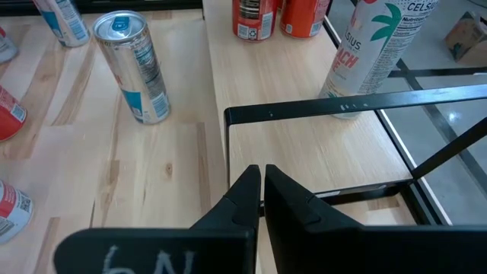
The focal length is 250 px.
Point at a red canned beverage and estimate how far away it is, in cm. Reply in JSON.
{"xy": [12, 111], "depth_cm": 30.5}
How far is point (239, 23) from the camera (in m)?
0.365
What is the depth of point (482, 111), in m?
1.519
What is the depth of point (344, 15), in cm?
207.4
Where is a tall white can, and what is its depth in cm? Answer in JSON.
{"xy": [388, 20], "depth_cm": 19.5}
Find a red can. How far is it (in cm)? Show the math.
Location: (254, 11)
Edge pixels: (233, 20), (275, 20)
Apparent span = 275 − 233 = 42 px
Physical span ≈ 6.2 cm
Depth = focal length × physical span / apparent span = 250 × 6.2 / 42 = 36.9 cm
